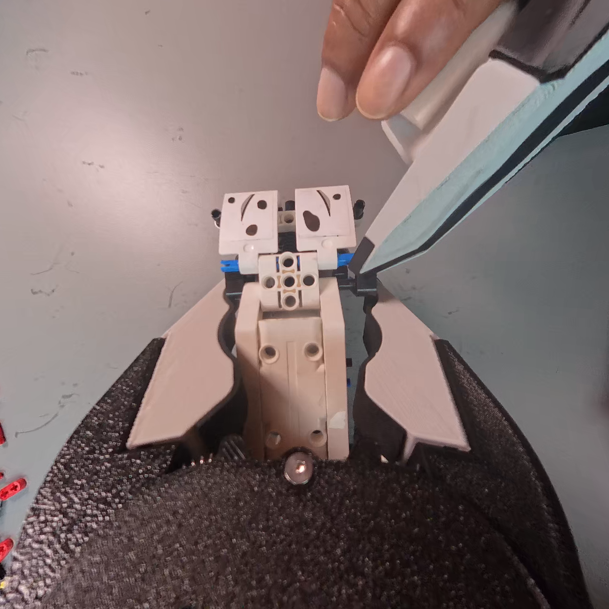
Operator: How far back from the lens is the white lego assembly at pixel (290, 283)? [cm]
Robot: 10.5 cm
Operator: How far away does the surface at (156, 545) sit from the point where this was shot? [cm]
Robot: 4.2 cm
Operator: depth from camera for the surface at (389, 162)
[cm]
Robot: 18.8 cm
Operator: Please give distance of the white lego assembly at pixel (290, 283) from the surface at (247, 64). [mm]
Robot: 202 mm
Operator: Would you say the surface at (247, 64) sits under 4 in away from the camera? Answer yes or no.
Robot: no
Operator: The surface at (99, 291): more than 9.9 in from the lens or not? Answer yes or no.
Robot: no
